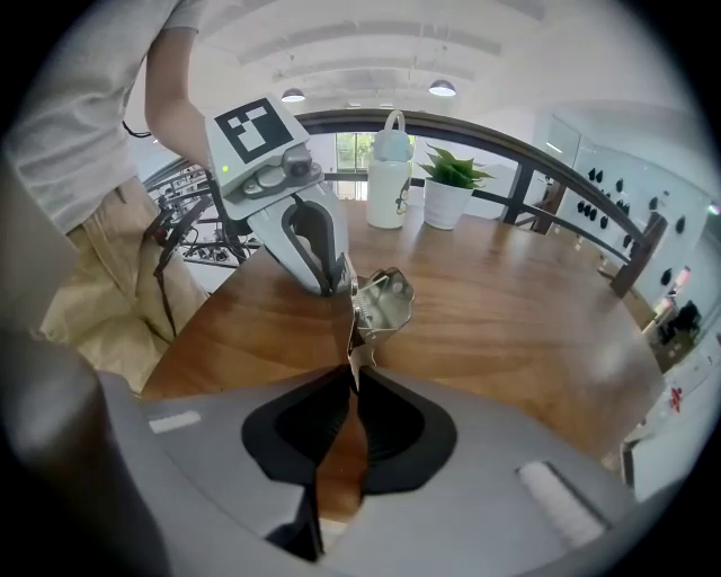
1. Length of the straight line joining the point at (238, 166) and the point at (208, 335) in m?
0.174
2. Find which of the point at (486, 250) and the point at (238, 166) lies farther from the camera.
point at (486, 250)
3. What is the Euclidean distance between the point at (339, 305) and the point at (486, 250) in m?
0.306
4. Which is at less depth: the point at (210, 360) or the point at (208, 335)?
point at (210, 360)
5. How far away does the point at (339, 305) sit from the point where this was shot in m?
0.185
6. Tell me the distance between the point at (468, 186) and the point at (210, 360). In m, please.
0.475
7. between the point at (462, 227) and the point at (468, 186) which is further from camera
point at (462, 227)
